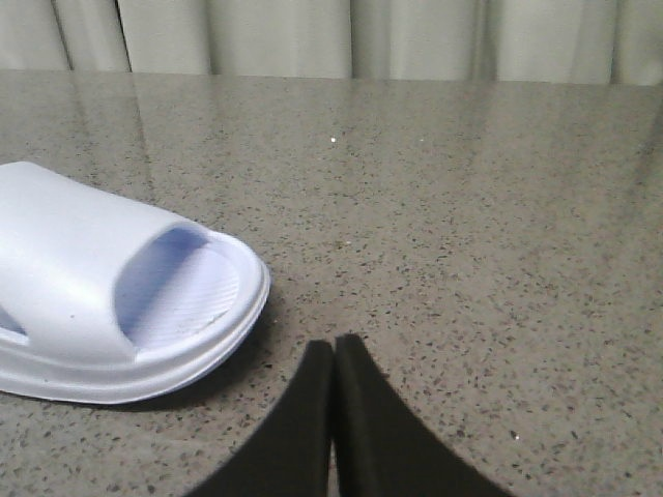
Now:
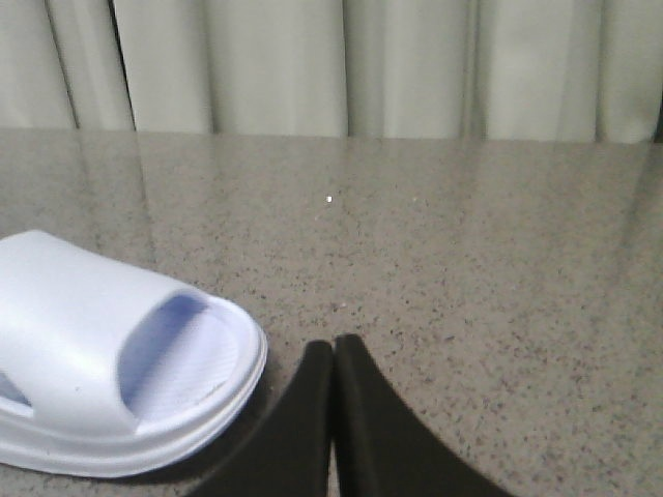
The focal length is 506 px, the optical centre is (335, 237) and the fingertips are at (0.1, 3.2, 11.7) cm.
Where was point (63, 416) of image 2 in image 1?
[60, 344]
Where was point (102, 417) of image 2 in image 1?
[99, 345]
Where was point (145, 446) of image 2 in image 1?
[145, 374]
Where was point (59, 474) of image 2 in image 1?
[58, 401]
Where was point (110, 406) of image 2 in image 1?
[107, 334]
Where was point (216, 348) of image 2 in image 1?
[217, 281]
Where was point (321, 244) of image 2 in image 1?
[325, 184]
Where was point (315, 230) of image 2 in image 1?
[319, 170]
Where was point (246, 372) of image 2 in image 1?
[248, 303]
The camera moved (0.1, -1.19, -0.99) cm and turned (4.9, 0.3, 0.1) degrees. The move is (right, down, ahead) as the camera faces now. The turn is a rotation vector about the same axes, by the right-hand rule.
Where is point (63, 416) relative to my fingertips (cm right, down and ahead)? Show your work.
In image 1: (60, 344)
Lens distortion: small
Corrected for the turn = (60, 344) rotated by (-4.9, -0.3, -0.1) degrees = (51, 391)
Disparity in y = 391 − 416 = -25 px
Pixels from centre = 391 − 237 = 154 px
Depth = (focal length × move down − pixels from centre × move ahead) ÷ disparity = (506 × (-1.19) − 154 × (-0.99)) ÷ (-25) = (-602.14 − (-152.46)) ÷ (-25) = -449.68 ÷ (-25) = 18.0 cm
Right of the camera = (x − centre x) × depth ÷ focal length = (63 − 335) × 18.0 ÷ 506 = -9.7 cm
Down from the camera = (y − centre y) × depth ÷ focal length = (416 − 237) × 18.0 ÷ 506 = 6.4 cm
From the fingertips = (right, down, depth) − fingertips = (-9.7, 6.4, 18.0) − (0.1, 3.2, 11.7) = (-9.8, 3.2, 6.3) cm
Between the fingers? no
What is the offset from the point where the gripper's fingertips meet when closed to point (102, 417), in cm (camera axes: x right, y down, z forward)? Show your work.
In image 1: (99, 345)
Lens distortion: small
Corrected for the turn = (99, 345) rotated by (-4.9, -0.3, -0.1) degrees = (91, 392)
Disparity in y = 392 − 417 = -25 px
Pixels from centre = 392 − 237 = 155 px
Depth = (focal length × move down − pixels from centre × move ahead) ÷ disparity = (506 × (-1.19) − 155 × (-0.99)) ÷ (-25) = (-602.14 − (-153.45)) ÷ (-25) = -448.69 ÷ (-25) = 17.9 cm
Right of the camera = (x − centre x) × depth ÷ focal length = (102 − 335) × 17.9 ÷ 506 = -8.2 cm
Down from the camera = (y − centre y) × depth ÷ focal length = (417 − 237) × 17.9 ÷ 506 = 6.4 cm
From the fingertips = (right, down, depth) − fingertips = (-8.2, 6.4, 17.9) − (0.1, 3.2, 11.7) = (-8.3, 3.2, 6.2) cm
Between the fingers? no
